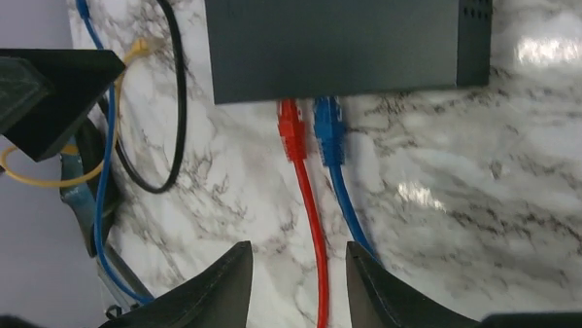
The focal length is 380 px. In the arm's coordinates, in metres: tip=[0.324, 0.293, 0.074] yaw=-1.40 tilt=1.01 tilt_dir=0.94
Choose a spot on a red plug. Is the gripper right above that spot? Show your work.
Red plug: at (292, 130)
Spot straight below the gripper: (388, 223)
Error right in the picture ≈ -0.050 m
Error up in the picture ≈ 0.044 m
Picture right, in the arm's axes = (cos(yaw), sin(yaw)) = (cos(-1.40), sin(-1.40)) = (0.170, -0.985)
Picture up, in the arm's axes = (-sin(yaw), cos(yaw)) = (0.985, 0.170)
Move = error right * picture right + error up * picture up = -0.050 * (0.170, -0.985) + 0.044 * (0.985, 0.170) = (0.035, 0.057) m
New position = tip + move = (0.324, 0.293) + (0.035, 0.057) = (0.359, 0.350) m
Distance to move = sqrt(0.035^2 + 0.057^2) = 0.067 m
Lined up (within 0.02 m)? 0.067 >= 0.02, so no
